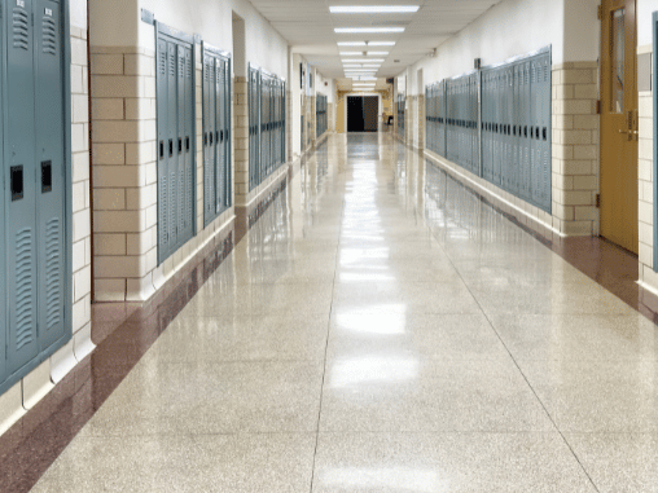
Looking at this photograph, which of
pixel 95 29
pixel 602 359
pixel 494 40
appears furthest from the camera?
pixel 494 40

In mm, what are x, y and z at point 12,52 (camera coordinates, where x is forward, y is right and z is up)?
(3660, -1232, 757)

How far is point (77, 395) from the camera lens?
4.13 meters

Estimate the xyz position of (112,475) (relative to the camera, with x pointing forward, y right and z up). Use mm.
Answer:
(3194, -729, -771)

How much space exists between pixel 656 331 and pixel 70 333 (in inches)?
122

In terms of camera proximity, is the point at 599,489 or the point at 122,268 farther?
the point at 122,268

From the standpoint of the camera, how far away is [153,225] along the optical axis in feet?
21.6

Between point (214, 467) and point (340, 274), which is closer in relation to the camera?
point (214, 467)

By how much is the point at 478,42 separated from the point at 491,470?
12.2m

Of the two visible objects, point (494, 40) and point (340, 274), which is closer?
point (340, 274)

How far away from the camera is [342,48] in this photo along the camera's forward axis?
2079 cm

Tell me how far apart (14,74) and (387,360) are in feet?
7.14

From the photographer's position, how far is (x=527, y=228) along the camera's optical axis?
9.77 meters

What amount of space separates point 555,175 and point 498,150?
3.66 meters

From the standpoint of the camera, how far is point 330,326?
5345 millimetres

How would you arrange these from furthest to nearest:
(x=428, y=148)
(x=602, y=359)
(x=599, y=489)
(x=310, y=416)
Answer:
1. (x=428, y=148)
2. (x=602, y=359)
3. (x=310, y=416)
4. (x=599, y=489)

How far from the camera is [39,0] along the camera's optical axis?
4.00 meters

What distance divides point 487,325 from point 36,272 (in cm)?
254

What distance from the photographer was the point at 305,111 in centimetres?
2579

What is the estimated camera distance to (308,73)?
2648 cm

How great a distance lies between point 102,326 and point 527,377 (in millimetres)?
2492

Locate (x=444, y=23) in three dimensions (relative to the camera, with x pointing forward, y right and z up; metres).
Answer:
(15.27, 1.90, 3.65)

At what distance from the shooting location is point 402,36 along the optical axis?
58.3ft
